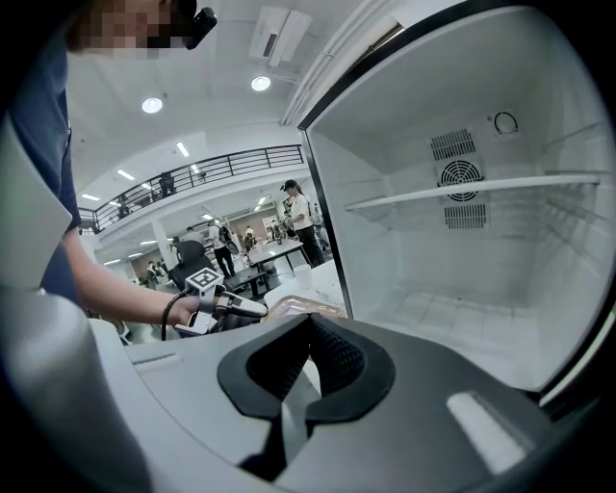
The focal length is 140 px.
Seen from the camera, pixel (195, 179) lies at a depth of 3428 millimeters.
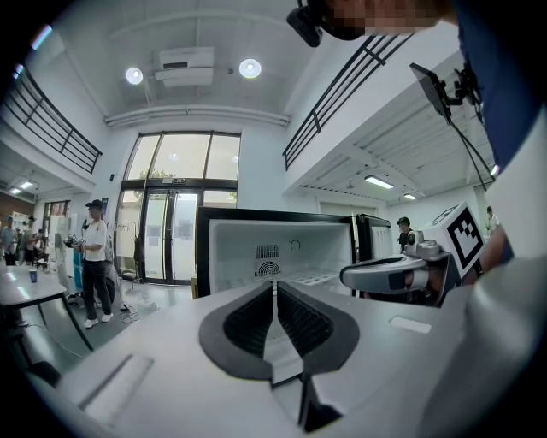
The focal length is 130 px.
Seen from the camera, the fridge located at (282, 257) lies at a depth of 476 millimeters.
